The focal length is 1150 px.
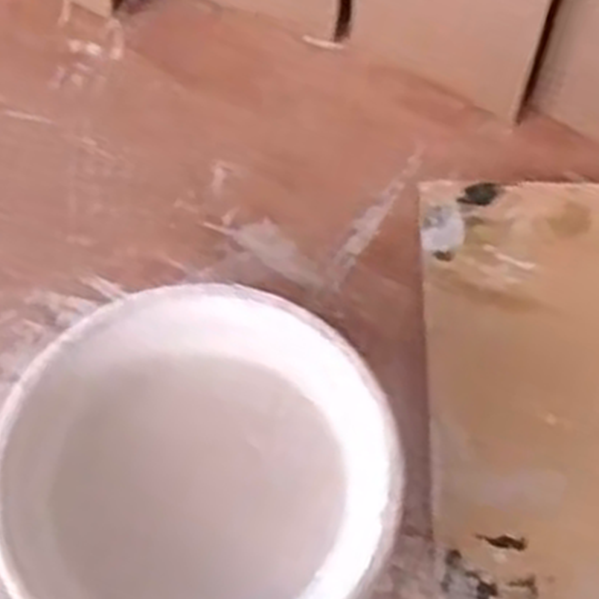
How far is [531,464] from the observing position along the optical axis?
554 millimetres

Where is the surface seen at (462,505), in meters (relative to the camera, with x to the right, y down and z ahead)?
(0.077, 0.097, 0.547)

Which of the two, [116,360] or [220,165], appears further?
[220,165]

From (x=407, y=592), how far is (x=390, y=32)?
301mm

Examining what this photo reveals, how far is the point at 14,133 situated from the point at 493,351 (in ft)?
0.94

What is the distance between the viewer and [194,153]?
63.7 cm

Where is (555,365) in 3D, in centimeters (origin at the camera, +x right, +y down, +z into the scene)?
(12.8, 3.3, 57.4)

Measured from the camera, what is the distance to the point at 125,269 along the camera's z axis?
0.59 metres

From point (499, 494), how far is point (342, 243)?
0.15 meters

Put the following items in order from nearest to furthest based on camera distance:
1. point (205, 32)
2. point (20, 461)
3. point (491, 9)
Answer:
point (20, 461) < point (491, 9) < point (205, 32)

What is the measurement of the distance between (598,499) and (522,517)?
38mm

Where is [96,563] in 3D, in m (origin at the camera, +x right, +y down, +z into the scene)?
(-0.090, 0.117, 0.526)

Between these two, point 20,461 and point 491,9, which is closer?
point 20,461

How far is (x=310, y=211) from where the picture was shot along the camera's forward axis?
2.041 feet

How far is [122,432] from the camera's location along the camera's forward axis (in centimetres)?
52.9

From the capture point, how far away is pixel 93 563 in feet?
1.73

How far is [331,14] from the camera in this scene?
656 millimetres

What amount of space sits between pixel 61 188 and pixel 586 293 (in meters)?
0.28

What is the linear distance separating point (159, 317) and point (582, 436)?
0.696ft

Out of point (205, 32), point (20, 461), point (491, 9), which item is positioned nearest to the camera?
point (20, 461)

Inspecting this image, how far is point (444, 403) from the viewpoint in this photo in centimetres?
56.7

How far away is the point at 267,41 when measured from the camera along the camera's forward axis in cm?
66.7
